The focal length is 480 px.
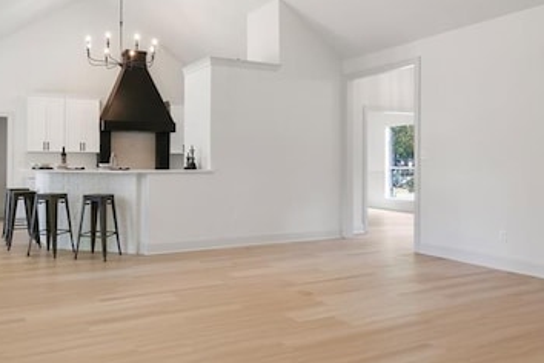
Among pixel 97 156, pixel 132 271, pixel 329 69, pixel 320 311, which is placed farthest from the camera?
pixel 97 156

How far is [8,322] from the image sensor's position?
302 cm

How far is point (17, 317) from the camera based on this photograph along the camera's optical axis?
3.12 metres

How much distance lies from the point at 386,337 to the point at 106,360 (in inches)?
67.2

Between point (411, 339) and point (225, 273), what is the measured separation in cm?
206

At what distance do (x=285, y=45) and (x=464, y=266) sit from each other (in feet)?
11.5

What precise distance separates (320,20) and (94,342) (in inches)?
203

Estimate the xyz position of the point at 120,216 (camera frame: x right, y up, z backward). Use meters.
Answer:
(-1.84, -0.42, -5.59)

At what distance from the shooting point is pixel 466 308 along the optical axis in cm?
391

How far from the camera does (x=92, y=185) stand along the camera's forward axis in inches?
224

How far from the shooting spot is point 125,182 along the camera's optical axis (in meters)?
5.59

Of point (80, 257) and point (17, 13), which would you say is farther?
point (17, 13)

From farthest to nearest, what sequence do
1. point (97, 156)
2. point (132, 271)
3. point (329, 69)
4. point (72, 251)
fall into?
1. point (97, 156)
2. point (329, 69)
3. point (72, 251)
4. point (132, 271)

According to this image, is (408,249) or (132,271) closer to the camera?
(132,271)

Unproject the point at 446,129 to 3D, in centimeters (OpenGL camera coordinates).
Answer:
(197, 60, -589)

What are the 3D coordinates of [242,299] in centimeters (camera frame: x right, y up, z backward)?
(-26, -93, -385)

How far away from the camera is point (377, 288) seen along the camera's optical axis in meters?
4.38

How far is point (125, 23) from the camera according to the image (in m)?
8.81

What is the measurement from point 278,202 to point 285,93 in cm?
151

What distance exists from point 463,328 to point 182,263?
9.08 feet

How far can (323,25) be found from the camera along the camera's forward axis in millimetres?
6590

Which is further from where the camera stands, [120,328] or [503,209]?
[503,209]

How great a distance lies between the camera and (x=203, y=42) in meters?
8.43
